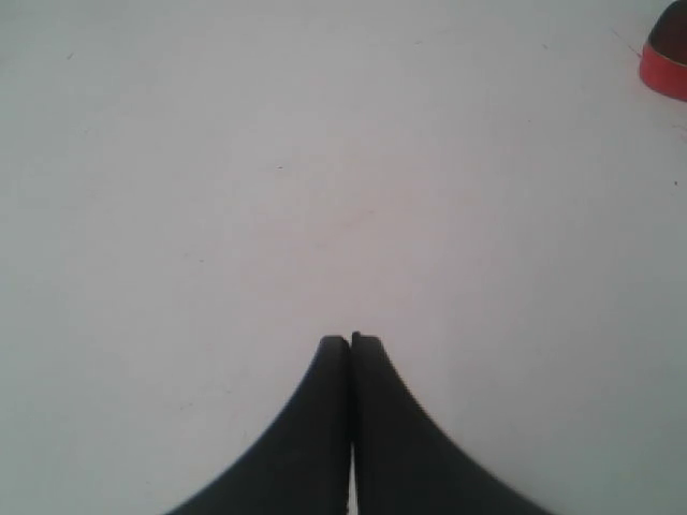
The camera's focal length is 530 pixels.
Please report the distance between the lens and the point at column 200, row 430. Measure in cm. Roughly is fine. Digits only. 24
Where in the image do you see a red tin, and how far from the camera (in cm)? column 668, row 57, 35 cm
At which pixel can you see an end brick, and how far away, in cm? not found
